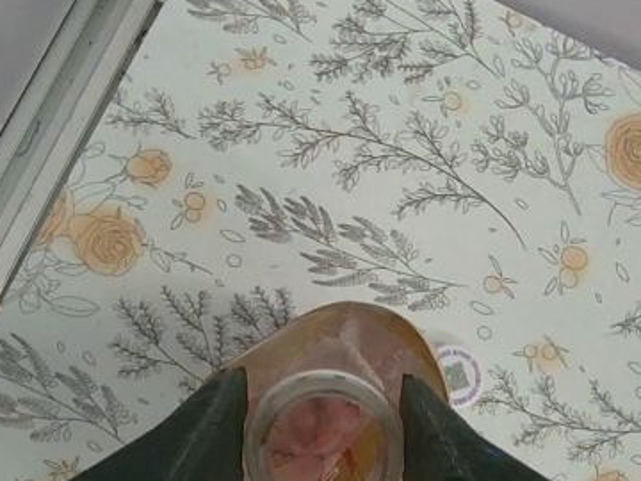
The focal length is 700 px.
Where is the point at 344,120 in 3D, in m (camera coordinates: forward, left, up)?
(0.332, -0.011, 0.055)

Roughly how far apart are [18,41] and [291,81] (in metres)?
0.129

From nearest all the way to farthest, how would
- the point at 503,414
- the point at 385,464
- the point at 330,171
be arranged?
the point at 385,464 → the point at 503,414 → the point at 330,171

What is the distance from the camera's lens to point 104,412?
0.958 feet

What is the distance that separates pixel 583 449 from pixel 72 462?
223 mm

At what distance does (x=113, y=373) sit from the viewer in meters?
0.296

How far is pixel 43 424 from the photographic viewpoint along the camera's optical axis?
28.9 centimetres

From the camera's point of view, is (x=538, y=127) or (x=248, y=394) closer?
(x=248, y=394)

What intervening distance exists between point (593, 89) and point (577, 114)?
0.016 meters

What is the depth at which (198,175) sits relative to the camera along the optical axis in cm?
32.0

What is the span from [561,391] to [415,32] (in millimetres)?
183

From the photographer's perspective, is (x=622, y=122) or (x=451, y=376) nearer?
(x=451, y=376)

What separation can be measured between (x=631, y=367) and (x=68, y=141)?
0.280 m

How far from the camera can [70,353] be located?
0.974ft

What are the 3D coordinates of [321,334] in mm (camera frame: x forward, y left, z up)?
(160, 0, -22)

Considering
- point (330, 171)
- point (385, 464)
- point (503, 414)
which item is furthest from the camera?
point (330, 171)

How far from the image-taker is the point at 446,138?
1.097 feet

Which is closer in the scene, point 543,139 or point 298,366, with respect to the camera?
point 298,366

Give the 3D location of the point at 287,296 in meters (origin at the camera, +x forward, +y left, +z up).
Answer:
(0.310, 0.014, -0.025)

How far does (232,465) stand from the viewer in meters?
0.127

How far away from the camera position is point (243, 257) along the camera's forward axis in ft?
1.026

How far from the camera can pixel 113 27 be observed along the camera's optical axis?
351mm

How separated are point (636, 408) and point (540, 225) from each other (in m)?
0.095
